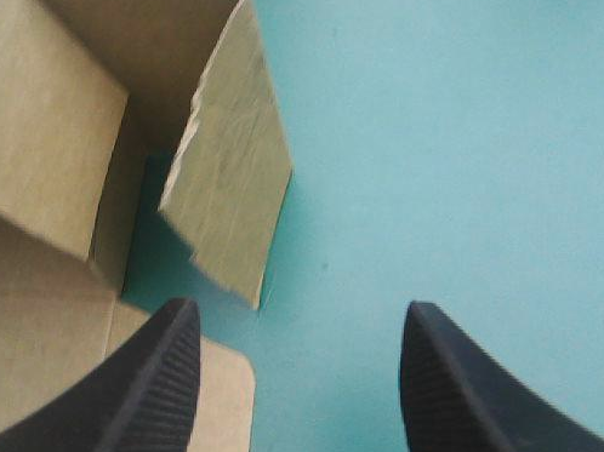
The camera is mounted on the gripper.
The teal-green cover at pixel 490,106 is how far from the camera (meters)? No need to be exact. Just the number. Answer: 0.41
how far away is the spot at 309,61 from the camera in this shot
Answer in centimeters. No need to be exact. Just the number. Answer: 43
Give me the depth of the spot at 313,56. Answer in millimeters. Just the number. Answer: 430
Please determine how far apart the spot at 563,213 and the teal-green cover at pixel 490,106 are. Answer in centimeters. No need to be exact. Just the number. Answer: 9
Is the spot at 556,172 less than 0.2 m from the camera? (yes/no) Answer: No
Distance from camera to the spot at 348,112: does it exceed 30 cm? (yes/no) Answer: Yes
